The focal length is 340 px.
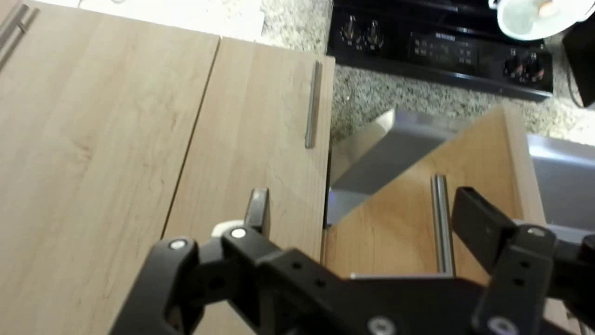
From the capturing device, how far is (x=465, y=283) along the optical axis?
9.5 centimetres

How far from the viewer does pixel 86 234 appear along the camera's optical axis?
51.2cm

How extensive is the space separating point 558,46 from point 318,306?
165.7cm

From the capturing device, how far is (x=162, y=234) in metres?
0.53

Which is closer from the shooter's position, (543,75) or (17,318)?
(17,318)

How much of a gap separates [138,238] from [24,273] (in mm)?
149

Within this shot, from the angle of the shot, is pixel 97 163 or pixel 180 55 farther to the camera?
pixel 180 55

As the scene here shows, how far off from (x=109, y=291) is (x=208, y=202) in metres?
0.19

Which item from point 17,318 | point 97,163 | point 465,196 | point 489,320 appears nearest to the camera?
point 489,320

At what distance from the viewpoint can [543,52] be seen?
45.44 inches

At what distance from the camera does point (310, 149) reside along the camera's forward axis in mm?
644

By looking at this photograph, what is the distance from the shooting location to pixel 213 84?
677mm

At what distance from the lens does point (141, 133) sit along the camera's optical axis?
604 mm

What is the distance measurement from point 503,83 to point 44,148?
124.2cm

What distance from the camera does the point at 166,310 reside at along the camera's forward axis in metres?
0.08

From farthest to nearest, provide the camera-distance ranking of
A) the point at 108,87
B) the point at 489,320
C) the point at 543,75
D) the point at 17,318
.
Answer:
the point at 543,75 > the point at 108,87 > the point at 17,318 > the point at 489,320

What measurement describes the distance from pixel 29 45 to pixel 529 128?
4.545 feet

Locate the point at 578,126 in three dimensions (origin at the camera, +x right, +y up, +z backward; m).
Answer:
(0.973, 0.146, -1.189)

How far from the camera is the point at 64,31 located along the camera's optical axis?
0.68m

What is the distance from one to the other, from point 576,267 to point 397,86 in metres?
1.10

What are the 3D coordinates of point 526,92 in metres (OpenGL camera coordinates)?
(0.752, 0.251, -1.129)

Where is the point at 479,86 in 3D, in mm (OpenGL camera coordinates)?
(602, 273, -1140)

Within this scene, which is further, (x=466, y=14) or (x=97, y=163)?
(x=466, y=14)
